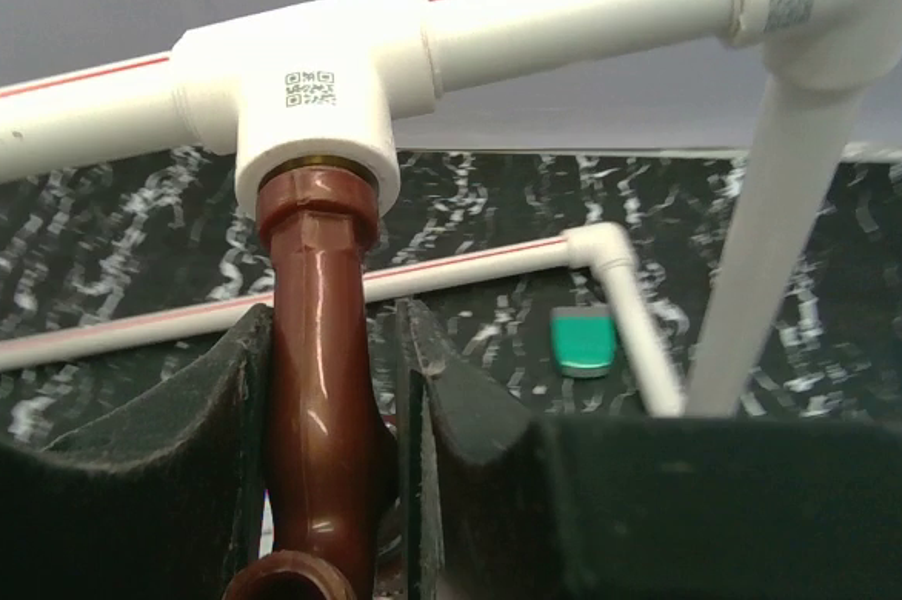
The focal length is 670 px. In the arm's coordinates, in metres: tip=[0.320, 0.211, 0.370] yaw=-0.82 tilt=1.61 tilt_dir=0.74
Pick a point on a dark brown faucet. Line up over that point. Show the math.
Dark brown faucet: pixel (319, 262)
Where the gripper would land: (337, 316)
Offset right in the image ≈ 0.001 m
Offset up in the image ≈ -0.001 m
Image right, in the arm's axes = (cos(yaw), sin(yaw)) = (cos(-0.82), sin(-0.82)) = (0.682, -0.731)
Image up, in the arm's axes = (-sin(yaw), cos(yaw)) = (0.731, 0.682)
Move = offset right × image right + offset up × image up = 0.001 × (0.682, -0.731) + (-0.001) × (0.731, 0.682) = (0.000, -0.001) m
Goal = tip + move = (0.320, 0.211) + (0.000, -0.001) = (0.320, 0.210) m
Length of the move = √(0.000² + (-0.001)²) = 0.001 m
Lined up to begin with (within 0.02 m)? 0.001 < 0.02, so yes
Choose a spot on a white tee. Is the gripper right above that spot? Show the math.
White tee: pixel (311, 93)
Where the gripper would land: (337, 316)
Offset right in the image ≈ 0.003 m
Offset up in the image ≈ 0.035 m
Image right, in the arm's axes = (cos(yaw), sin(yaw)) = (cos(-0.82), sin(-0.82)) = (0.682, -0.731)
Image up, in the arm's axes = (-sin(yaw), cos(yaw)) = (0.731, 0.682)
Move = offset right × image right + offset up × image up = 0.003 × (0.682, -0.731) + 0.035 × (0.731, 0.682) = (0.028, 0.022) m
Goal = tip + move = (0.320, 0.211) + (0.028, 0.022) = (0.348, 0.233) m
Length of the move = √(0.028² + 0.022²) = 0.036 m
Lined up (within 0.02 m)? 0.036 ≥ 0.02, so no
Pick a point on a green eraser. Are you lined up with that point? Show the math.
Green eraser: pixel (584, 340)
Where the gripper would land: (337, 316)
Offset right in the image ≈ 0.095 m
Offset up in the image ≈ 0.189 m (as if seen from straight overhead; perspective puts the point's pixel below the landing spot)
Image right, in the arm's axes = (cos(yaw), sin(yaw)) = (cos(-0.82), sin(-0.82)) = (0.682, -0.731)
Image up, in the arm's axes = (-sin(yaw), cos(yaw)) = (0.731, 0.682)
Move = offset right × image right + offset up × image up = 0.095 × (0.682, -0.731) + 0.189 × (0.731, 0.682) = (0.203, 0.059) m
Goal = tip + move = (0.320, 0.211) + (0.203, 0.059) = (0.523, 0.270) m
Length of the move = √(0.203² + 0.059²) = 0.211 m
Lined up (within 0.02 m)? 0.211 ≥ 0.02, so no
